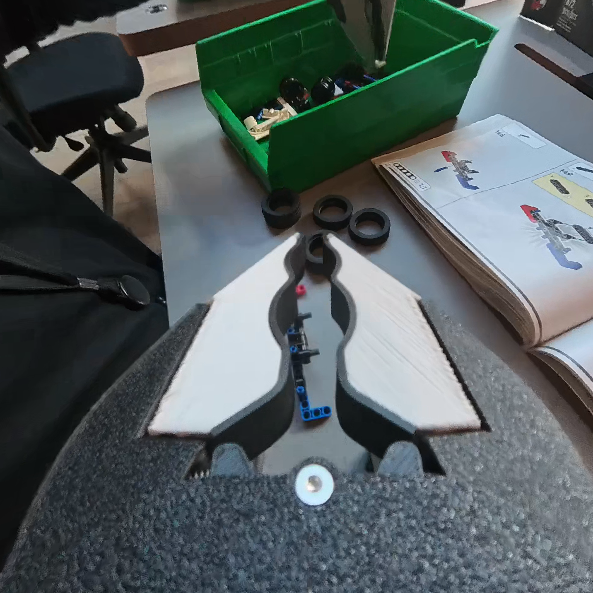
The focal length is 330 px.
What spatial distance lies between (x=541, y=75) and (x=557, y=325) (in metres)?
0.416

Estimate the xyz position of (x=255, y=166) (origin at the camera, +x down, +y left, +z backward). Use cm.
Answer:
(-14.8, 4.4, -36.8)

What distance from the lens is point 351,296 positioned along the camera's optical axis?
3.86 inches

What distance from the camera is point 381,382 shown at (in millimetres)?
73

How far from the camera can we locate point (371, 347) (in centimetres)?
8.1

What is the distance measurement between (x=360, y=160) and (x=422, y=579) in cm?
41.0

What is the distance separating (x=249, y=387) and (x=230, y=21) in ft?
2.040

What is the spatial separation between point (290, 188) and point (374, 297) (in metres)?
0.305

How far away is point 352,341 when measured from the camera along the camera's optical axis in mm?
83

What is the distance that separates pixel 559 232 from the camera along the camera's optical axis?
10.72 inches

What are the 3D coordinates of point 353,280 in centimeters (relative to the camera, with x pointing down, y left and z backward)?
(-0.6, -1.9, -10.5)

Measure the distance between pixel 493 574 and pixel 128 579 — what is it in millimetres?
46

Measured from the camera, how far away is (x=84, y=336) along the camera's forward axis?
285 millimetres

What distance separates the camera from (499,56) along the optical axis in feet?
1.527

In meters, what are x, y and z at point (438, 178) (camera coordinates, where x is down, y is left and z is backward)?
(-0.127, -0.153, -0.336)

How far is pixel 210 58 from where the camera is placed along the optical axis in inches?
15.91

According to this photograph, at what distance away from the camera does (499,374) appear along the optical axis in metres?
0.074

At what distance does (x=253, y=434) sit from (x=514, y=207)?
333 mm
